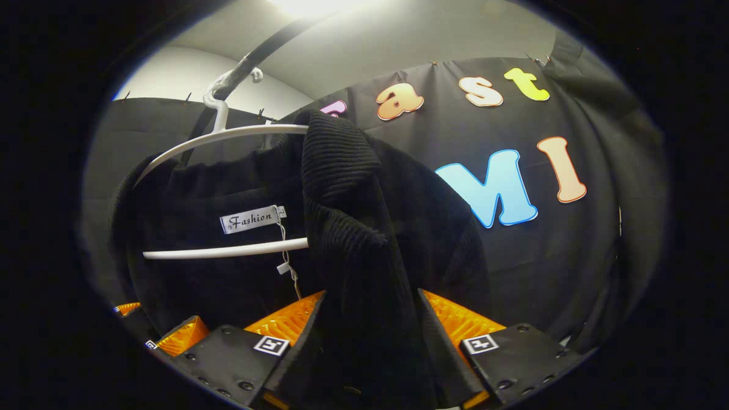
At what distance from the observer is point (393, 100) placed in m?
0.826

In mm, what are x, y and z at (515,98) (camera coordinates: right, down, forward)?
(657, -548, 543)

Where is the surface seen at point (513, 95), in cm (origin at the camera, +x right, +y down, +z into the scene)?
(65.4, -57.1, 54.9)

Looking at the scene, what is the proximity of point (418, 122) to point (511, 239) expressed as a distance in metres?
0.644

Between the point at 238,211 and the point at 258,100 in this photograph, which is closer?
the point at 238,211

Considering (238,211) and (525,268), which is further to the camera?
(525,268)

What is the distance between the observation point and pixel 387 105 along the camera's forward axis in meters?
0.837

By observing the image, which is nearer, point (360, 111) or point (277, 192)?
point (277, 192)

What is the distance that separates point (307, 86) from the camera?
77.22 inches

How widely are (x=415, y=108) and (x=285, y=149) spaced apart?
0.824 meters

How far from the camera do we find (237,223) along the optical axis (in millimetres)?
121

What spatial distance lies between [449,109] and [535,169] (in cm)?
45.2

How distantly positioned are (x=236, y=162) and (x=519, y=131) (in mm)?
869

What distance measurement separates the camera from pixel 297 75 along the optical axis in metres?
1.708

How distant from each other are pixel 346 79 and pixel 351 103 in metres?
1.452

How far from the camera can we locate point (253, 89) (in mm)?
1525

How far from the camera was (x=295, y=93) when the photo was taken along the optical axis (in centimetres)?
199.0

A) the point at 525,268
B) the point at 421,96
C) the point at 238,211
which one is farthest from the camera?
the point at 421,96

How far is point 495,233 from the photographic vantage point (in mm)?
554

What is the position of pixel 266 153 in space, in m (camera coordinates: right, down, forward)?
(-0.077, -0.046, 0.136)

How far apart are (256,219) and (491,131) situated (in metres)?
0.818

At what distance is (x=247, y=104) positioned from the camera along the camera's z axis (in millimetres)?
1489

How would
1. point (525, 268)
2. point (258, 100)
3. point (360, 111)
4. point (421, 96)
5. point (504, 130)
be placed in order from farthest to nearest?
point (258, 100)
point (360, 111)
point (421, 96)
point (504, 130)
point (525, 268)
